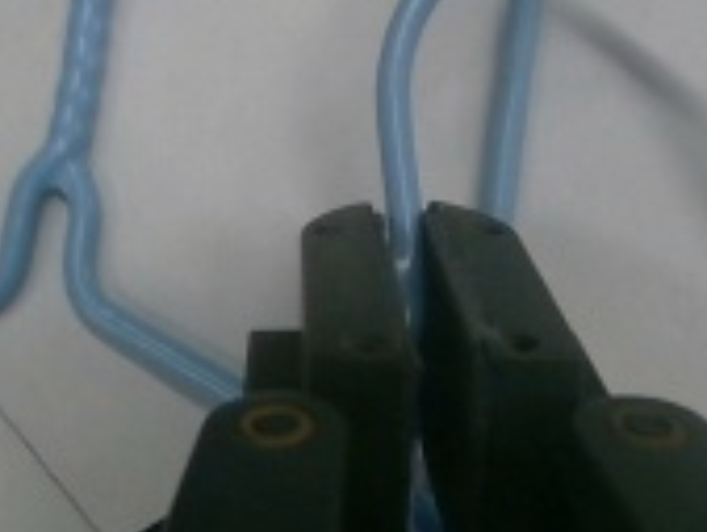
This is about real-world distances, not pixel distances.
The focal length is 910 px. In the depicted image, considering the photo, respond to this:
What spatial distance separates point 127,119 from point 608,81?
0.220ft

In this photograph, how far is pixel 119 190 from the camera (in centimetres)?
12.4

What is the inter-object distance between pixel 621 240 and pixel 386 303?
0.052 m

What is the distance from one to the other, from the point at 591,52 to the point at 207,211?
5.7 centimetres

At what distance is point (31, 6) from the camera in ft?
0.432

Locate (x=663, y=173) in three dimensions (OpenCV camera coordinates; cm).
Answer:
(4.1, -1.2, 12.2)

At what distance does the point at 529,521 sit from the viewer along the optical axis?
2.92 inches

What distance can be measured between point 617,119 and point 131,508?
0.082m

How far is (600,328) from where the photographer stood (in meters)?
0.117

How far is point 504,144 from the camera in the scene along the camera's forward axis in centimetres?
12.3

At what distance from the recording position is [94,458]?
116 millimetres

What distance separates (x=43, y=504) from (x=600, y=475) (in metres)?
0.077

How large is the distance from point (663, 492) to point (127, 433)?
0.074m

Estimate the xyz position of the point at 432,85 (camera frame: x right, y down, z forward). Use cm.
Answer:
(1.1, -2.5, 12.6)

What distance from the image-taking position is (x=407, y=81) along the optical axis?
12.1 centimetres

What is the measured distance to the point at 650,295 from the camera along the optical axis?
118mm

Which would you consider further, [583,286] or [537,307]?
[583,286]

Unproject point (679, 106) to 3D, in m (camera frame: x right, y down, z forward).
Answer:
(0.044, -0.022, 0.124)

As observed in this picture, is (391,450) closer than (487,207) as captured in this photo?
Yes

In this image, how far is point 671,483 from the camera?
0.062 m

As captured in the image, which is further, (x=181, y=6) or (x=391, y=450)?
(x=181, y=6)
